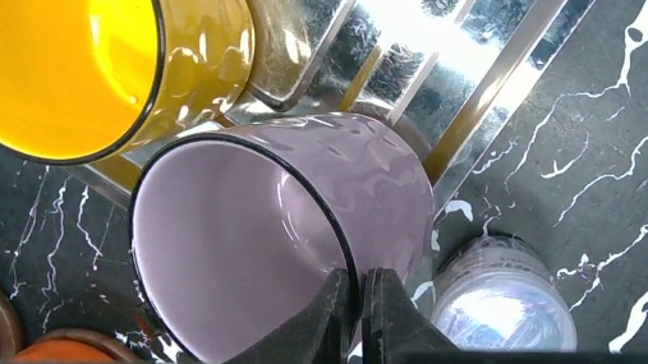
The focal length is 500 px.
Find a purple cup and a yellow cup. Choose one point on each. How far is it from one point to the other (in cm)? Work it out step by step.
Purple cup: at (249, 212), depth ≈ 21.6 cm
Yellow cup: at (115, 44), depth ≈ 22.9 cm
Gap in the image plane ≈ 10.2 cm
Depth gap = 22.9 − 21.6 = 1.3 cm
Total distance = √(gap in the image plane² + depth gap²) = √(10.2² + 1.3²) = 10.3 cm
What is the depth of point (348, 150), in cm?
16.8
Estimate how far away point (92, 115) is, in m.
0.206
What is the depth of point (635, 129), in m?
0.225
